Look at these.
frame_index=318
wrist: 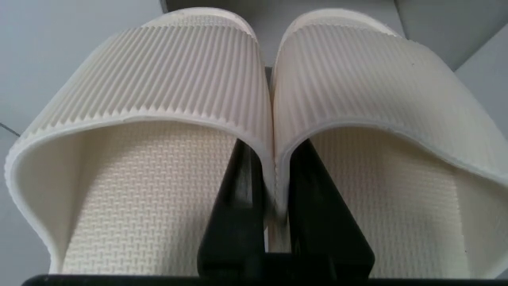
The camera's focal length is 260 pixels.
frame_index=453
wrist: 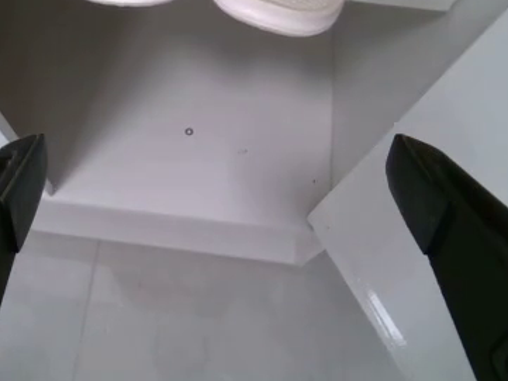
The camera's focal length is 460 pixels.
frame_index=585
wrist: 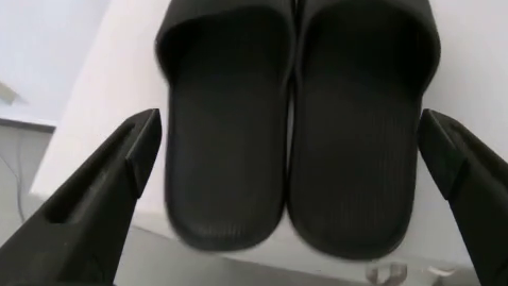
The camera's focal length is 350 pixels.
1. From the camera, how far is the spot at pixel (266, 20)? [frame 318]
The depth is 33.4 centimeters.
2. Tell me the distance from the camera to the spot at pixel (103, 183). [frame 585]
It's 9.0 centimeters away.
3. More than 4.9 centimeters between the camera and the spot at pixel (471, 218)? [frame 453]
yes
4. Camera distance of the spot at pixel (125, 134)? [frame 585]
The spot at pixel (125, 134) sits about 11.0 centimeters away.
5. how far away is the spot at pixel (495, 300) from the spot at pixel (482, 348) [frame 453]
I'd say 1.1 centimeters.
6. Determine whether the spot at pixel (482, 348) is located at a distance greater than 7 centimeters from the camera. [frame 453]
yes
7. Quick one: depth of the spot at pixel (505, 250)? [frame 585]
Close to 7.9 centimeters.
